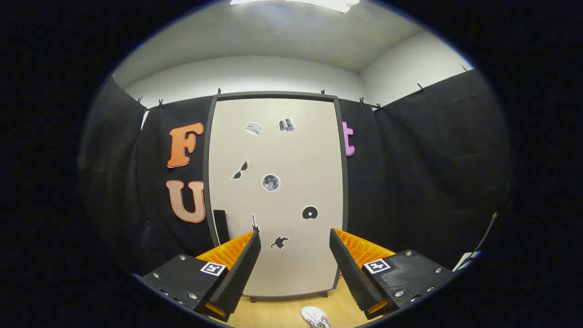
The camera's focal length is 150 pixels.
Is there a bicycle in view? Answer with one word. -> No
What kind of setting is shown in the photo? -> It is an indoor space enclosed by black cloth hung along the sides, with white walls above.
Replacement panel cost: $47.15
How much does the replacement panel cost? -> The replacement panel costs $47.15.
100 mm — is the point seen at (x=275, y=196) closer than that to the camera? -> no
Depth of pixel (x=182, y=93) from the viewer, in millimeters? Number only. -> 991
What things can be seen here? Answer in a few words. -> Pale panel with stickers, colored letters, black cloth, gripper jaws, a shoe
